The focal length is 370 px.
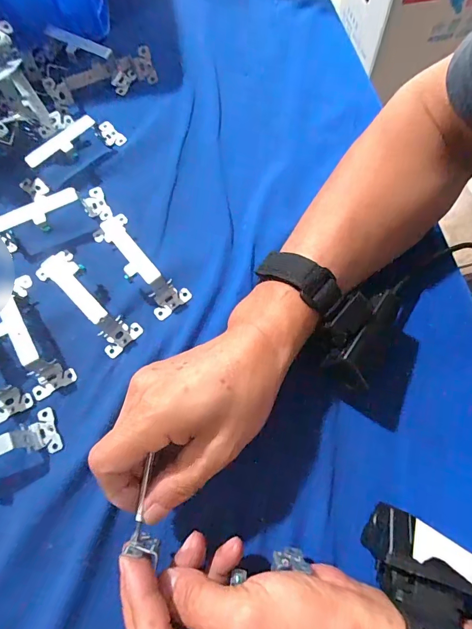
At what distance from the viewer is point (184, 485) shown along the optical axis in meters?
0.212

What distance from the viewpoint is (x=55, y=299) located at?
31.3cm

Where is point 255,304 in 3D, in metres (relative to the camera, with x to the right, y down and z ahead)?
(0.014, -0.007, 0.255)

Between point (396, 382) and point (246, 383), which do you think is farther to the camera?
point (396, 382)

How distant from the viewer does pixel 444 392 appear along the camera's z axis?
0.925ft

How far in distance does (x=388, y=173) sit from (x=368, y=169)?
14 millimetres

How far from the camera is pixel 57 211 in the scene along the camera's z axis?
12.21 inches

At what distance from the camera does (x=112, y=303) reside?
307mm

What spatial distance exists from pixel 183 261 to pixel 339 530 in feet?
0.772

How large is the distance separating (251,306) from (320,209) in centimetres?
8.8

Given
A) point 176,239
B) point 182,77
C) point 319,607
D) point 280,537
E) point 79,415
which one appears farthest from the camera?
point 182,77

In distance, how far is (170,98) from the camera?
391 mm

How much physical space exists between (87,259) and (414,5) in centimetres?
96.3

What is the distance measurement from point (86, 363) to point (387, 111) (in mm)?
298

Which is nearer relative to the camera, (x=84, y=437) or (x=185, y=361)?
(x=185, y=361)

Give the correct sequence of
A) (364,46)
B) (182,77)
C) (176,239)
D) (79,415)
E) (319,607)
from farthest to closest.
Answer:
(364,46)
(182,77)
(176,239)
(79,415)
(319,607)

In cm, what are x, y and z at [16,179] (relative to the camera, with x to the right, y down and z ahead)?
(-20.7, -12.8, 35.0)

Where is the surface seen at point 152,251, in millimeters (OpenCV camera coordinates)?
(-73, -55, 324)

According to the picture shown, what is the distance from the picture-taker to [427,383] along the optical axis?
0.929 ft

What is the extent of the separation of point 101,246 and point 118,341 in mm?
90

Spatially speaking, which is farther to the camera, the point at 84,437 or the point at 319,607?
the point at 84,437

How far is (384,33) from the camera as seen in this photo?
0.874 metres

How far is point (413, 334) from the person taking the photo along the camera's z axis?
292 millimetres
